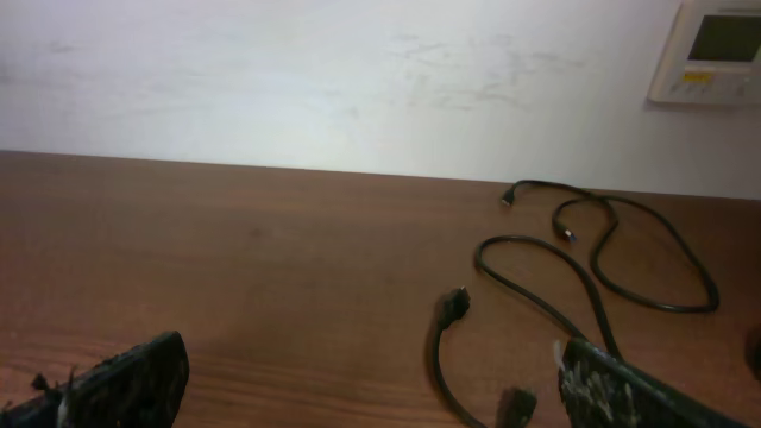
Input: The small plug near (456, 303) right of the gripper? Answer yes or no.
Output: yes
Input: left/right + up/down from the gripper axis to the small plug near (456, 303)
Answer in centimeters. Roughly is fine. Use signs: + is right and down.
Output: (7, 15)
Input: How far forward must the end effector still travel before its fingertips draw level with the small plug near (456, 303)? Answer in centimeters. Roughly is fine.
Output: 22
